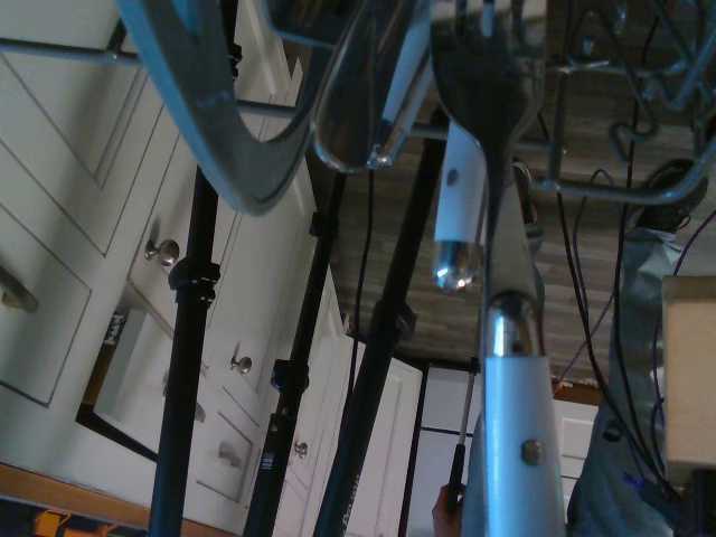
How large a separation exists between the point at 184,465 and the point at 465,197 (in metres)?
0.456

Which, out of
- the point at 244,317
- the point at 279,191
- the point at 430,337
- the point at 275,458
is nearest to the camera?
the point at 279,191

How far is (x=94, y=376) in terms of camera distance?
0.756 meters

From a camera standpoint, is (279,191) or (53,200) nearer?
(279,191)

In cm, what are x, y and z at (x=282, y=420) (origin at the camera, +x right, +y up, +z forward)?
(-8.2, -14.3, 65.0)

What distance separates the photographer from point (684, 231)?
1.714 meters

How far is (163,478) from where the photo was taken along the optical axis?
0.558m

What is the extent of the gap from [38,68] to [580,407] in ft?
9.370

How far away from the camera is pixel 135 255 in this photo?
80.0 cm

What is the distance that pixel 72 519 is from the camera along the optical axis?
102.3cm

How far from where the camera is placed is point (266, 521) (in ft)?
1.991

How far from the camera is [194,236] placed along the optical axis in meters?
0.617

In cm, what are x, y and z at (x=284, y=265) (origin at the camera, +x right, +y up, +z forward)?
(-19.4, 1.6, 157.1)

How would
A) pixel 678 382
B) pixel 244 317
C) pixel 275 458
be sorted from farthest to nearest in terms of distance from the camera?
pixel 244 317
pixel 275 458
pixel 678 382

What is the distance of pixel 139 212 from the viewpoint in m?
0.794

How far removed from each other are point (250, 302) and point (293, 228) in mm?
318

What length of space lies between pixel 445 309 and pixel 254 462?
3.744 ft

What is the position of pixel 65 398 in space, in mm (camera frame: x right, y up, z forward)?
(-314, -131, 704)

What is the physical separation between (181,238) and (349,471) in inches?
18.57

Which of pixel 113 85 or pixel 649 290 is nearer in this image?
pixel 113 85

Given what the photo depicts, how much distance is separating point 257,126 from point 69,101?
0.600 m

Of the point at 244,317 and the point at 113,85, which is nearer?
the point at 113,85

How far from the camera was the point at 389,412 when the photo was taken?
9.919 ft
